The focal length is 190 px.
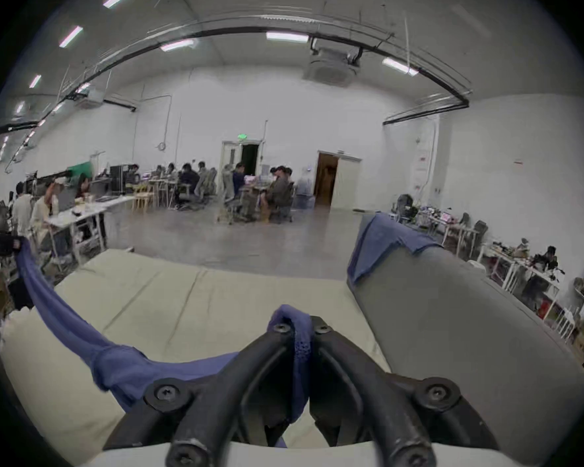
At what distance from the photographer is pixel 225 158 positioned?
20.709 feet

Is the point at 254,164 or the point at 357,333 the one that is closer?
the point at 357,333

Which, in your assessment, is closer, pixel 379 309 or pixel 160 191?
pixel 379 309

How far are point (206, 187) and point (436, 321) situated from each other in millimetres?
5477

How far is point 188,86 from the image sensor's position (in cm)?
519.9

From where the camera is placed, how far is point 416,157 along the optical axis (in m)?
6.346

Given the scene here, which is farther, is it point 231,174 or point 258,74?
point 258,74

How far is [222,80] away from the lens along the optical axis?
527.0 centimetres

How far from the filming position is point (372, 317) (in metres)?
0.772

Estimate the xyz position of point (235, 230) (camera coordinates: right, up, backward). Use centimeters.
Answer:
(-108.2, 6.8, -350.8)

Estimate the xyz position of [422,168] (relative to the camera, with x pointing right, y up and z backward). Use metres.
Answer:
(5.151, 2.621, -5.959)

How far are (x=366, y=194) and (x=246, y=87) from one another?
20.362ft

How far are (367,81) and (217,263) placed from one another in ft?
25.891

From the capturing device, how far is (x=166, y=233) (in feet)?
9.567

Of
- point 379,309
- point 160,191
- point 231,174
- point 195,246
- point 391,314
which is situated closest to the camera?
point 391,314

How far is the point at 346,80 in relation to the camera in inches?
113.21

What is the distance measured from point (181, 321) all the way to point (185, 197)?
426.9cm

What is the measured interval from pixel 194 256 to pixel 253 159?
502.6 cm

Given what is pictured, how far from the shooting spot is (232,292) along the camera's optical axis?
98.8 centimetres

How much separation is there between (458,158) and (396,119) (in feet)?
9.013

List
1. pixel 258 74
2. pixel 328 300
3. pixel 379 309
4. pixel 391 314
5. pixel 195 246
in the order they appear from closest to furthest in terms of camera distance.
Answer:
pixel 391 314, pixel 379 309, pixel 328 300, pixel 195 246, pixel 258 74

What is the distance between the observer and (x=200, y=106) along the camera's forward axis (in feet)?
18.229

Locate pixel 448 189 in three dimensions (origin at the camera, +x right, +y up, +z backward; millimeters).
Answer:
(5788, 1662, -5236)
